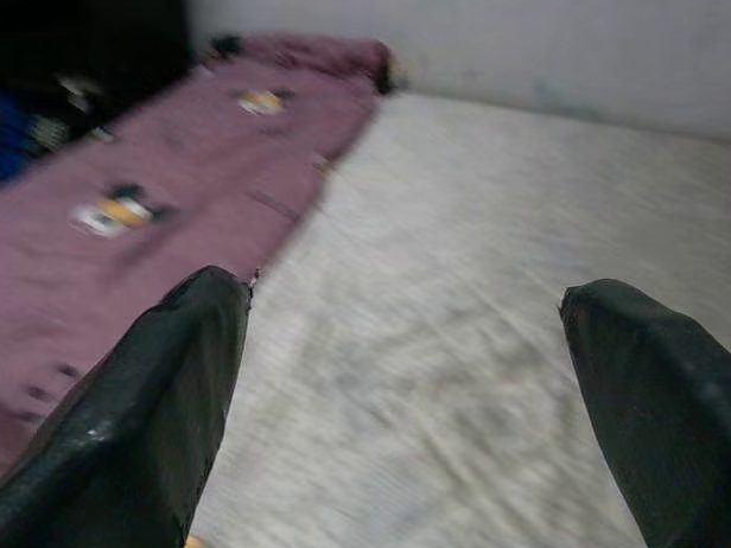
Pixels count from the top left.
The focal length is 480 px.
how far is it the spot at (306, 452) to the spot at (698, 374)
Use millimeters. Going straight from the spot at (306, 452) to the spot at (698, 374) covers 442 mm.
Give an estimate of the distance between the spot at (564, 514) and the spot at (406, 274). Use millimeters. Straight-line distance, the spot at (564, 514) to the spot at (406, 274): 352 mm.
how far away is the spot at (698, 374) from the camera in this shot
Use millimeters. Looking through the camera, the spot at (698, 374) is about 64 mm away.
